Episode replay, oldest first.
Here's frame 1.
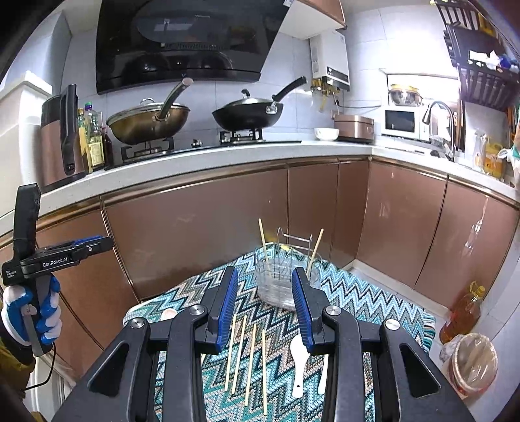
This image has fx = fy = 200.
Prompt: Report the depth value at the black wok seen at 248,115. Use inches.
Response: 28 inches or so.

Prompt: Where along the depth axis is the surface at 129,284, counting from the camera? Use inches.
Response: About 18 inches.

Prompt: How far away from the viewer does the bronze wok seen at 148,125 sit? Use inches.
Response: Roughly 20 inches from the viewpoint.

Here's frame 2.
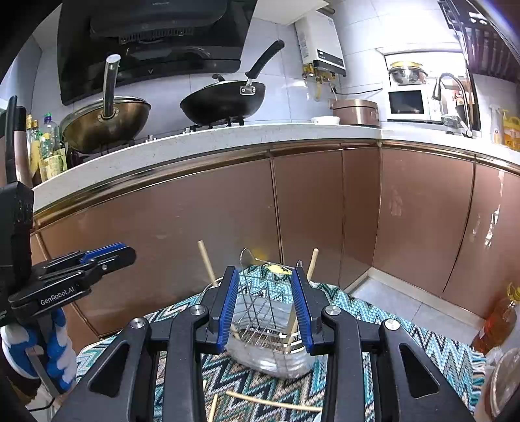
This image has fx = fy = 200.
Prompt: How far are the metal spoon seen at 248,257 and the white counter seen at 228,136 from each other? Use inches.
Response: About 11 inches.

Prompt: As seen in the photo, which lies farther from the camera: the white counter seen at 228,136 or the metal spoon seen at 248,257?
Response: The metal spoon is farther.

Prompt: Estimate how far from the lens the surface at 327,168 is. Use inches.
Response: The depth is 23 inches.

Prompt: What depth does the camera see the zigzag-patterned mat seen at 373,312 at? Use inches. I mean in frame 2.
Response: Somewhere near 12 inches.

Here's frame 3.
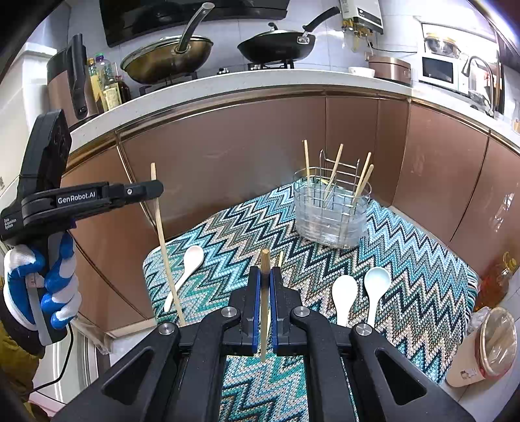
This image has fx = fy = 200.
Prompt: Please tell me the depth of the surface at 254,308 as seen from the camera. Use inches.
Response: The surface at 254,308 sits about 3 inches away.

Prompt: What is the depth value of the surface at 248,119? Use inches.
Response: 18 inches from the camera.

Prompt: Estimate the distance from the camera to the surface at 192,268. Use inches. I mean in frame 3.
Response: 15 inches, roughly.

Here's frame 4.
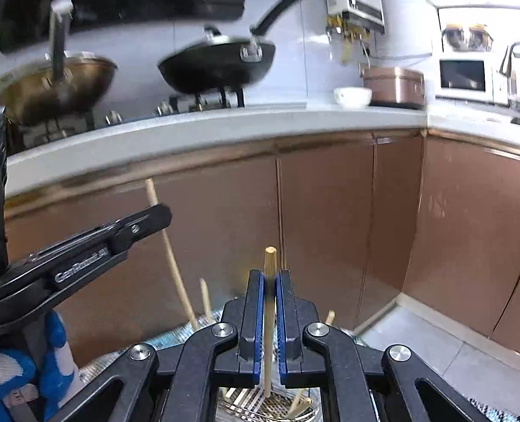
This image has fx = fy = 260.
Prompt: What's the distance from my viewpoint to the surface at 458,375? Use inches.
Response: Depth: 23 inches.

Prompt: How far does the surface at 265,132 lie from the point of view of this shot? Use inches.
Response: Roughly 16 inches.

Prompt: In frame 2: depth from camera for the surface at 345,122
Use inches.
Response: Its depth is about 43 inches.

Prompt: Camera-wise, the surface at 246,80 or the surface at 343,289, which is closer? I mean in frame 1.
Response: The surface at 343,289, it seems.

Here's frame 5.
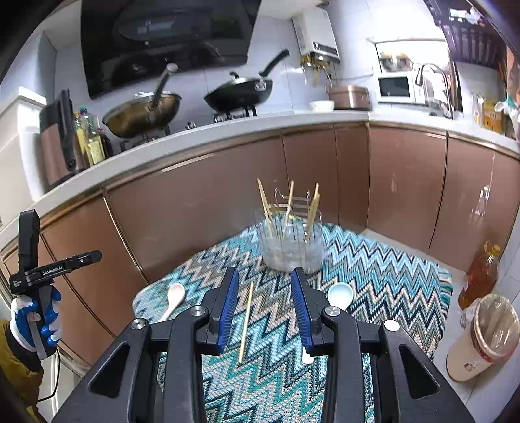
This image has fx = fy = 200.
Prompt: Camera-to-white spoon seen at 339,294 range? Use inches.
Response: Depth: 14 inches.

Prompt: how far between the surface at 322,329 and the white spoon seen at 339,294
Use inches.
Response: Roughly 12 inches in a straight line.

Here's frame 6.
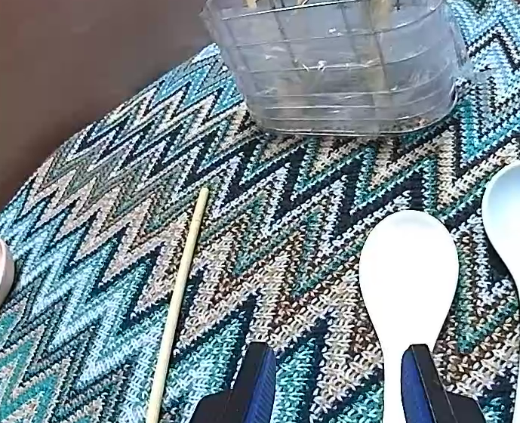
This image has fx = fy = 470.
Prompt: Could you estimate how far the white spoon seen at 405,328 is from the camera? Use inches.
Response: It's roughly 7 inches from the lens.

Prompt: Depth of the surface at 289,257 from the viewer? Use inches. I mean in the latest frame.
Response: Depth: 9 inches.

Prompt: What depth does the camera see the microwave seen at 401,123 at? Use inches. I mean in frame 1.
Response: About 43 inches from the camera.

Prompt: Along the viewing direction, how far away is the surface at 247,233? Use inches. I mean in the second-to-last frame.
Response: Its depth is about 25 inches.

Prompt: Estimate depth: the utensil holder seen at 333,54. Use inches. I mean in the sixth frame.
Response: Its depth is about 9 inches.

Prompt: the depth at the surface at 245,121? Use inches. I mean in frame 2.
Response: 38 inches from the camera.

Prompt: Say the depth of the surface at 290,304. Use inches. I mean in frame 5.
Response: 15 inches from the camera.

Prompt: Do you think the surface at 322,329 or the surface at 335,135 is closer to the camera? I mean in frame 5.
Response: The surface at 322,329 is closer to the camera.

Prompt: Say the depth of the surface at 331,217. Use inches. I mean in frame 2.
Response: I'd say 25 inches.

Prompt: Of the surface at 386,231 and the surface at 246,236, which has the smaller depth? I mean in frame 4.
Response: The surface at 246,236 is nearer the lens.

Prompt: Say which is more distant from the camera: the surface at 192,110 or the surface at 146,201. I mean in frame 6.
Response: The surface at 192,110 sits farther back.

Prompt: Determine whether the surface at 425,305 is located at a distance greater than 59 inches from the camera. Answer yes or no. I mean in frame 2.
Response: No.

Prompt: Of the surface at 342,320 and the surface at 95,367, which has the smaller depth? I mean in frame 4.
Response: That would be the surface at 95,367.

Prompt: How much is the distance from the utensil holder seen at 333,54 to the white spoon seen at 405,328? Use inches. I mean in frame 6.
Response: My estimate is 6 inches.

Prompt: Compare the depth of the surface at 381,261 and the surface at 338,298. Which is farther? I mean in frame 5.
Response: The more distant is the surface at 381,261.

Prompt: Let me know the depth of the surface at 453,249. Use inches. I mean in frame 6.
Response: Roughly 7 inches from the viewpoint.

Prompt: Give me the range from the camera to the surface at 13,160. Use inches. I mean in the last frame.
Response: 17 inches or so.

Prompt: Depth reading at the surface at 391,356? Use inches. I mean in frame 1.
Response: Looks like 2 inches.

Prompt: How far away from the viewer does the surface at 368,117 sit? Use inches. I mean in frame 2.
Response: I'd say 40 inches.

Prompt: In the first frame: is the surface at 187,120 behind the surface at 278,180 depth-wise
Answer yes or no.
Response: Yes.

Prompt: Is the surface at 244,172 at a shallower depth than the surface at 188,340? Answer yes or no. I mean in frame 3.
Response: No.

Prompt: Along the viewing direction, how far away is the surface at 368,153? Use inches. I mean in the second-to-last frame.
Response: 37 inches from the camera.

